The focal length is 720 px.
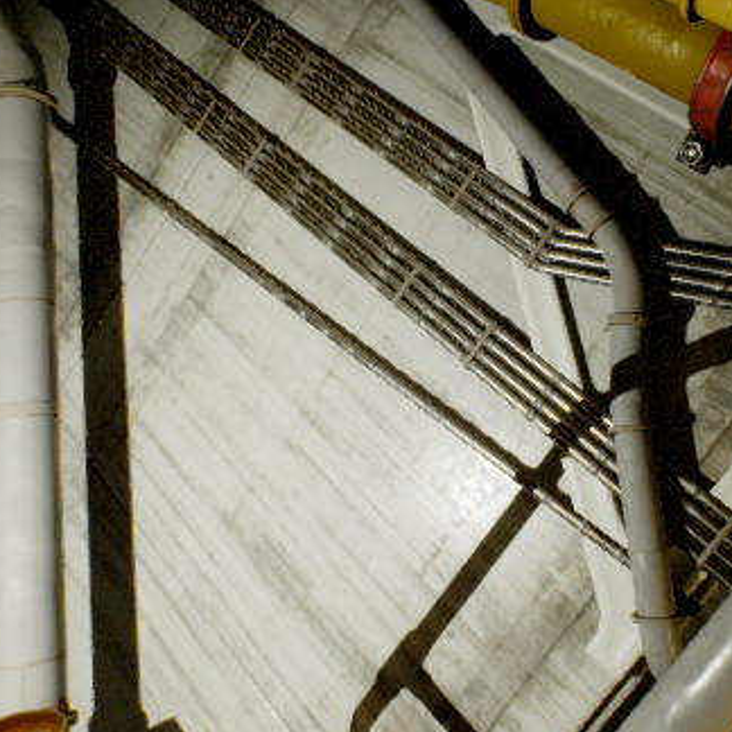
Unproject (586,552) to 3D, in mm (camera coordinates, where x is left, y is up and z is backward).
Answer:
(-1561, -1295, -4985)

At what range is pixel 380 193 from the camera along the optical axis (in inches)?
248

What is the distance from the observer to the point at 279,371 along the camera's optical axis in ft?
22.1

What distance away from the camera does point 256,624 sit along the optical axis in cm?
664

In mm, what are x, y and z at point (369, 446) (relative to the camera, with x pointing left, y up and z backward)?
(-64, -651, -6156)

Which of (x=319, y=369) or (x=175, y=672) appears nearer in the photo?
(x=319, y=369)

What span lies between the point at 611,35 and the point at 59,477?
5744 mm

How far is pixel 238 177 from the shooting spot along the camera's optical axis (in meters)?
7.24

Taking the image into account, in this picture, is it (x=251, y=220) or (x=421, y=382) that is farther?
(x=251, y=220)

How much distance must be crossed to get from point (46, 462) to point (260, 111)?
372 centimetres

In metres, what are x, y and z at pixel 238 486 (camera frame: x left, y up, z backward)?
(1.11, -1.07, -6.89)

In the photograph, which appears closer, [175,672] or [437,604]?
[437,604]

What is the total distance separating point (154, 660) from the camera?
726cm

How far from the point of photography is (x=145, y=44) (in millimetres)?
7949

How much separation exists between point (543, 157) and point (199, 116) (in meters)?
3.86

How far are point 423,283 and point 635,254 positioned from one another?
5.85ft

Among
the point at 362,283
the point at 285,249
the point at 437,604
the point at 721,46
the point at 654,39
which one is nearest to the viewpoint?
the point at 721,46

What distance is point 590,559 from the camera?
4964 millimetres

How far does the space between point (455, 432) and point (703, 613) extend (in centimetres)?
266

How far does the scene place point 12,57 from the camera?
7236 mm

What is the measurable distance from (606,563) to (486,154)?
3.23 metres

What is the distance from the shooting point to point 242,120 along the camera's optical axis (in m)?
7.09

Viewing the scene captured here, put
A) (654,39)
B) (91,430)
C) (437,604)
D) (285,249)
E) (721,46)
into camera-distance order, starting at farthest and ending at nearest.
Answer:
(91,430) → (285,249) → (437,604) → (654,39) → (721,46)
